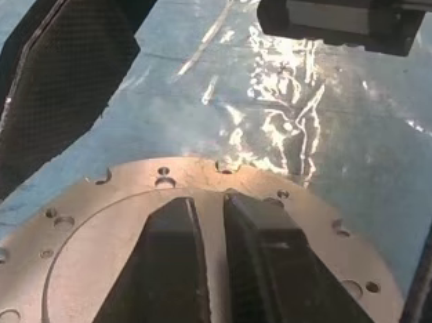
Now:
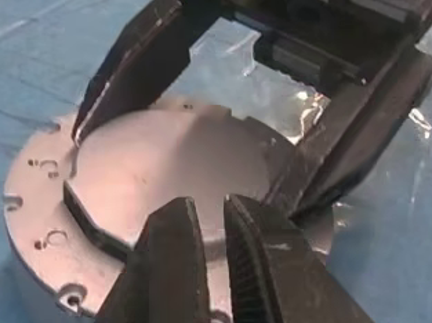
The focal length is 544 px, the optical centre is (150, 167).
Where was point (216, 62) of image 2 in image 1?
[167, 90]
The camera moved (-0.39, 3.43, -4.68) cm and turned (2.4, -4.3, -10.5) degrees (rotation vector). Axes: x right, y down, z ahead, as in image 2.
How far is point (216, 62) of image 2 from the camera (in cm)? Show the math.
In image 1: (167, 90)
Lens distortion: small
Corrected for the turn = (167, 90) rotated by (-2.4, 4.3, 10.5) degrees = (219, 121)
Disparity in y = 121 − 62 = 59 px
Pixels from centre = 121 − 167 = -46 px
Depth = (focal length × move down − pixels from centre × move ahead) ÷ disparity = (544 × 3.43 − (-46) × (-4.68)) ÷ 59 = (1865.92 − 215.28) ÷ 59 = 1650.64 ÷ 59 = 28.0 cm
